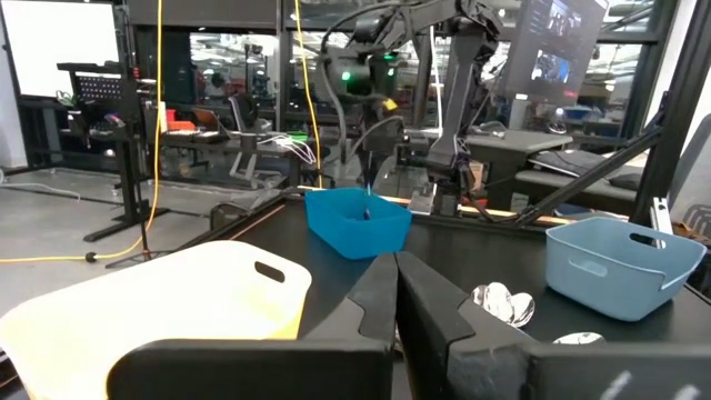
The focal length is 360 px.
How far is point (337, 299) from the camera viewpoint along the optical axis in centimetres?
44.6

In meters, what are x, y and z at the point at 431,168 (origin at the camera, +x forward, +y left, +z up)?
(0.742, -0.150, 0.073)

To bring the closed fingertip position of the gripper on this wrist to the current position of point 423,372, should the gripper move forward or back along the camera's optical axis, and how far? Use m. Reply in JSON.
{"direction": "back", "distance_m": 0.036}

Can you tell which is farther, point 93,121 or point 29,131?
point 29,131

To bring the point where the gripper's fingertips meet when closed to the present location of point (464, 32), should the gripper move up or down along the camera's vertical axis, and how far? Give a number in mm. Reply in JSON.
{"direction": "up", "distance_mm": 334}

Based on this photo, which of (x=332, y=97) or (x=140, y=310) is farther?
(x=332, y=97)

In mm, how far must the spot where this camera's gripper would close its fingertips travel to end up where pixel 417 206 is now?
698

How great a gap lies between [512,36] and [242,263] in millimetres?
902

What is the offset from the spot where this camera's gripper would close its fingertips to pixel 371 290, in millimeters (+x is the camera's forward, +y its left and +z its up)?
(-32, 7, 0)

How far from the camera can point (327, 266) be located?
1.738 feet

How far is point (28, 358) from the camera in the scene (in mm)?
271

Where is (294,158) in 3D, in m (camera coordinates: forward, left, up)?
(2.252, 0.400, 0.284)

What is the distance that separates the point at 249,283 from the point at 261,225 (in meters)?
0.295

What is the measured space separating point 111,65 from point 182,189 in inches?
75.76

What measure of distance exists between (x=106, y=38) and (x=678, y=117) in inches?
165.93

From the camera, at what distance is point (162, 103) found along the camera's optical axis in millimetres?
2246

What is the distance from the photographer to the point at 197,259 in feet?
1.231

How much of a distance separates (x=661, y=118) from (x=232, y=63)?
142.58 inches

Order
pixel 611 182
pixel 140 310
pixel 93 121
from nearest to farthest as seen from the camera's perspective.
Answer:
pixel 140 310 < pixel 611 182 < pixel 93 121

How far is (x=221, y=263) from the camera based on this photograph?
0.387 m

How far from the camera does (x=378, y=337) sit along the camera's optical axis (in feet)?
0.191

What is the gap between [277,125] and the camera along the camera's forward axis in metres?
3.513

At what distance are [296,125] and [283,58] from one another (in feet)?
2.048

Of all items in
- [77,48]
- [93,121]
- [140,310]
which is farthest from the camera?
[77,48]

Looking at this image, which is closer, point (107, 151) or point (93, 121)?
point (93, 121)

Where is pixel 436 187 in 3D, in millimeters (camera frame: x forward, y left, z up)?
(764, -163, 35)

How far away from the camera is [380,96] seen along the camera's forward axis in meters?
0.547
